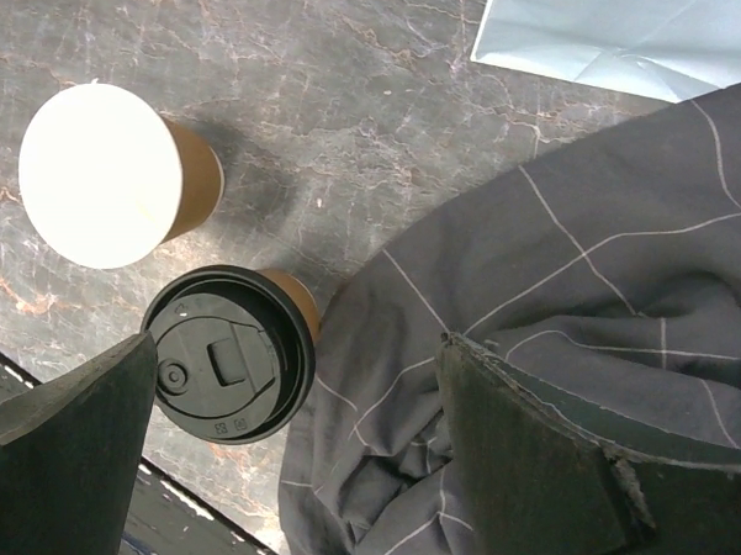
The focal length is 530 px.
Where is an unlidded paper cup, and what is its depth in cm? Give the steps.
Location: (120, 170)
Endpoints: (65, 255), (155, 113)
Size in pixels = √((155 − 65)² + (255 − 113)²) = 168 px
Actual size ≈ 8.5 cm
Distance from the camera = focal length × actual size ÷ size in pixels = 530 × 8.5 ÷ 168 = 26.8 cm
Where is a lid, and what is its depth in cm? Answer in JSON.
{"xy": [225, 322], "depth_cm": 24.3}
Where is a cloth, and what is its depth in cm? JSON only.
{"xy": [624, 264], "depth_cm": 28.9}
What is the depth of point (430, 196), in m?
0.314
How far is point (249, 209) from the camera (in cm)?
34.0
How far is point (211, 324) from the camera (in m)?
0.245
